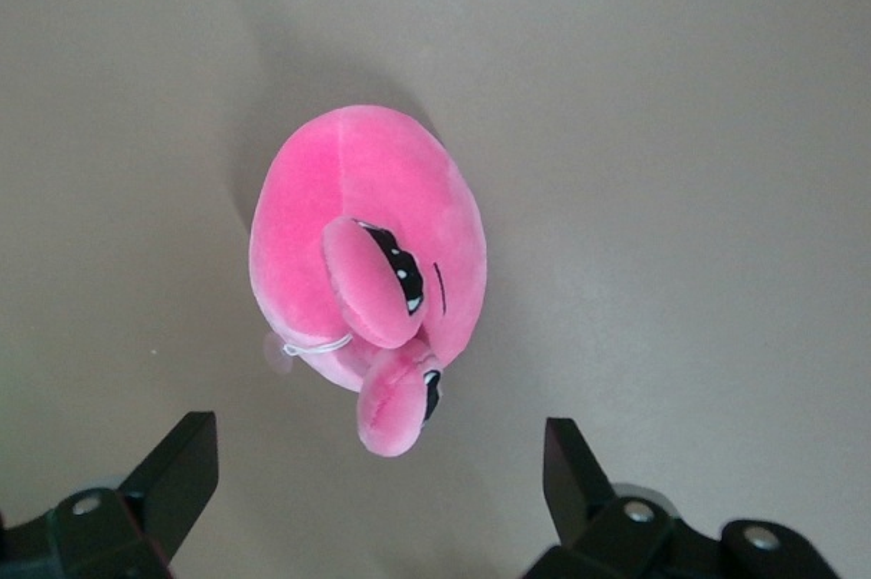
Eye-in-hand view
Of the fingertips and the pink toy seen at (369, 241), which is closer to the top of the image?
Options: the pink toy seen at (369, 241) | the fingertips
the pink toy seen at (369, 241)
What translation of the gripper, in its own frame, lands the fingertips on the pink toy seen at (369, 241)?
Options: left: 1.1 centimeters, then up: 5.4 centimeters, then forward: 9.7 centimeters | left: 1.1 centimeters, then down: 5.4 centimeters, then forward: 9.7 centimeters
left: 1.1 centimeters, then up: 5.4 centimeters, then forward: 9.7 centimeters
